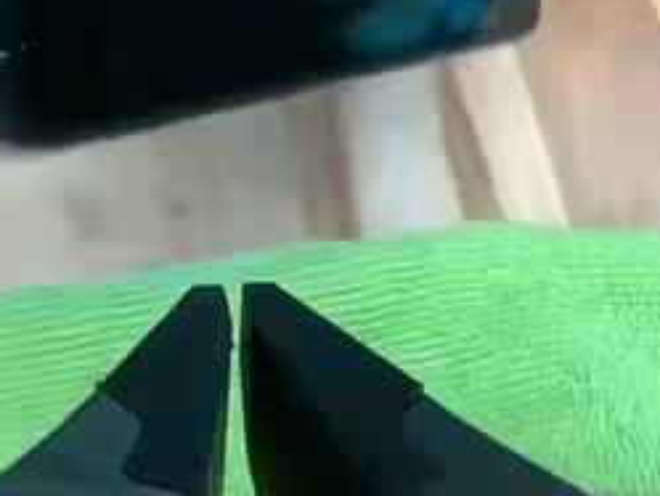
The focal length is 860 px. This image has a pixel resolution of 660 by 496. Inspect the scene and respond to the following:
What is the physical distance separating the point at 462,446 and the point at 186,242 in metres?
0.140

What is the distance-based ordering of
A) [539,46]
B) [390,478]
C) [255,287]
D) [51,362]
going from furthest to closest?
[539,46] > [51,362] > [255,287] > [390,478]

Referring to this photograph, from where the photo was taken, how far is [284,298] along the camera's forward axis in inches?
3.92

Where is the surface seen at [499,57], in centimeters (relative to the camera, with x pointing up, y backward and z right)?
(5.2, -24.1, 4.4)

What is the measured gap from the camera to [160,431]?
0.067 metres

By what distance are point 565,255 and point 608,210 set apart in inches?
1.08

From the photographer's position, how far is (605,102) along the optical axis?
9.55 inches

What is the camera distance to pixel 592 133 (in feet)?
0.778

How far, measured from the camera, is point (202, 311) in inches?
3.67

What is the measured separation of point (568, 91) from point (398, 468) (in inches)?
7.61

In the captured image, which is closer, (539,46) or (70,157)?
(70,157)

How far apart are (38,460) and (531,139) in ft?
0.625

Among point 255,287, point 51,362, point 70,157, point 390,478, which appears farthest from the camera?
point 70,157

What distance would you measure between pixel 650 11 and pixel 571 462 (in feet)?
0.452

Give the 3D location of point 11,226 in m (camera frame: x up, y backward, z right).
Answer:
(0.005, -0.193, -0.075)

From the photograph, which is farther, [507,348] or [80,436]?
[507,348]

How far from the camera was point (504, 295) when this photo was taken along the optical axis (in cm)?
19.9

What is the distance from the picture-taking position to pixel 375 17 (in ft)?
0.461

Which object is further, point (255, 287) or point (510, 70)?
point (510, 70)

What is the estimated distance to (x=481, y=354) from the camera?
0.624 feet

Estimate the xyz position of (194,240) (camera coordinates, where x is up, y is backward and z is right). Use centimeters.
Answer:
(0.2, -20.2, -3.2)

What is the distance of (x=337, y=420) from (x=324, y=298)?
0.375 ft

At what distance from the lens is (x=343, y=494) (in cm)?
7.1
